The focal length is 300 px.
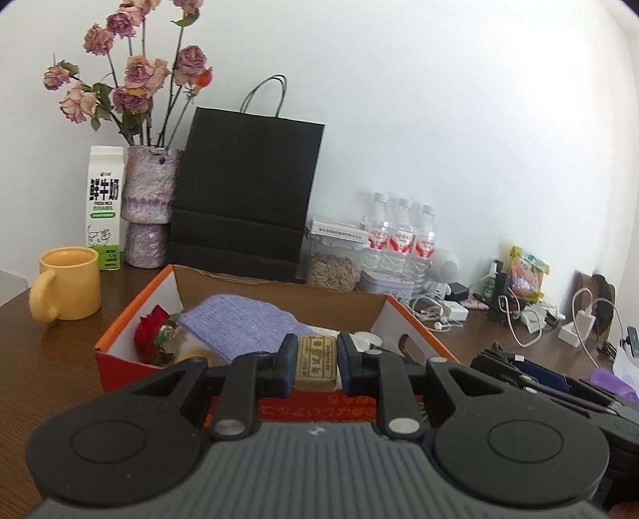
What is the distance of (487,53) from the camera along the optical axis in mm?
590

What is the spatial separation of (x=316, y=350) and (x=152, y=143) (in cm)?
59.9

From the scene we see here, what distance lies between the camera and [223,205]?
520 millimetres

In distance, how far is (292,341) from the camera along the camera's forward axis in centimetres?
12.2

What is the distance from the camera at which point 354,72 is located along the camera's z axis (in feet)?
1.894

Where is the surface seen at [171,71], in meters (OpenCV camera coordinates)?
(-0.246, -0.329, 0.379)

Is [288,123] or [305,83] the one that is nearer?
[288,123]

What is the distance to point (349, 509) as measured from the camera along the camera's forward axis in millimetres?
36

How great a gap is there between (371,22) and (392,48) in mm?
88

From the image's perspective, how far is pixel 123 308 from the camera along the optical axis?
1.207 ft

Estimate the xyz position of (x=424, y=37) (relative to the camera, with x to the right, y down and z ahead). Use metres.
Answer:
(0.276, -0.591, 0.564)

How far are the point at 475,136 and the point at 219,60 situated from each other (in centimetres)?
66.2

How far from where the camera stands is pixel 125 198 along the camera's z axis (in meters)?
0.474

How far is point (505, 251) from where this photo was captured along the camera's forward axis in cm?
75.9

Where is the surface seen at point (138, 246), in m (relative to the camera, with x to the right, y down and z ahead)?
(-0.354, -0.040, 0.514)

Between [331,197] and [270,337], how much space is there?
0.469 metres

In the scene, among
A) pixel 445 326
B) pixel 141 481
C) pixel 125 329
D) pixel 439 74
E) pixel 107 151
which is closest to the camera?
pixel 141 481

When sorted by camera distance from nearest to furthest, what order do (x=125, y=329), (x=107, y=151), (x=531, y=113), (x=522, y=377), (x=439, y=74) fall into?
1. (x=522, y=377)
2. (x=125, y=329)
3. (x=107, y=151)
4. (x=439, y=74)
5. (x=531, y=113)

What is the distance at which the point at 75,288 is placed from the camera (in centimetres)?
28.7

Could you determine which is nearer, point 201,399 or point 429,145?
point 201,399

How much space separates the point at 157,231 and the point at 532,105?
1.084m

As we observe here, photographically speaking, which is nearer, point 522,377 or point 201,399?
point 201,399

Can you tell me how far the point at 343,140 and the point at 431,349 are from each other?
0.488 metres
